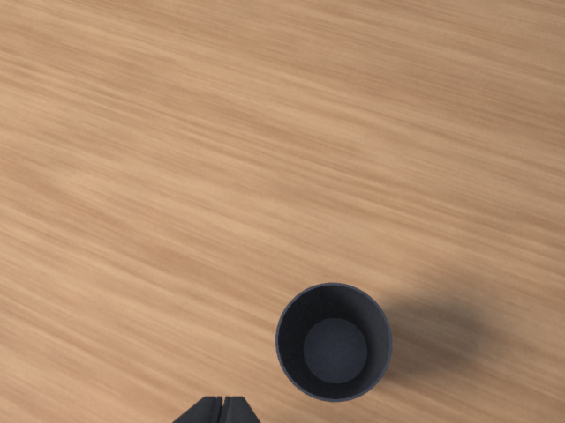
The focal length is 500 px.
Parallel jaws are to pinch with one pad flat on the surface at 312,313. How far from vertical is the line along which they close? 83 degrees
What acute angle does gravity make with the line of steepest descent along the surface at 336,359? 90 degrees
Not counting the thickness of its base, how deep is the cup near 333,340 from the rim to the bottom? 6.2 centimeters
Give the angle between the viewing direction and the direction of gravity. 20 degrees
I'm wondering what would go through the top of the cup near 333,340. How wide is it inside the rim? 5.0 centimeters
